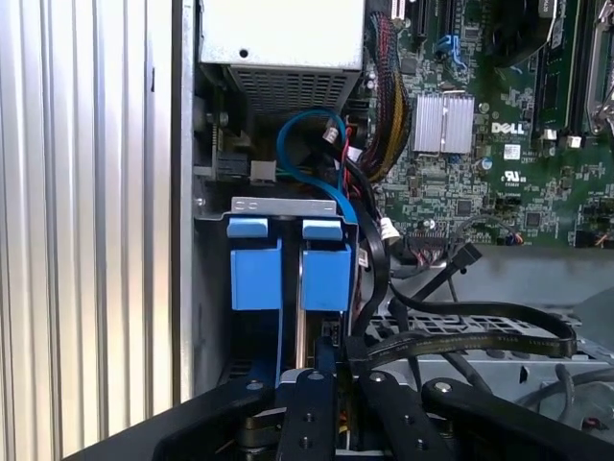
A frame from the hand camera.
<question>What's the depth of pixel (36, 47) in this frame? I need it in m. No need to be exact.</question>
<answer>0.29 m</answer>
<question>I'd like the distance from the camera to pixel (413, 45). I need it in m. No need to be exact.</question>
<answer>0.28 m</answer>
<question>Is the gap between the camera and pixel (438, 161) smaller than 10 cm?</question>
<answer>No</answer>
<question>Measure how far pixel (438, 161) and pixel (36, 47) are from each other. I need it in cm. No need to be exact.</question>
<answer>33 cm</answer>
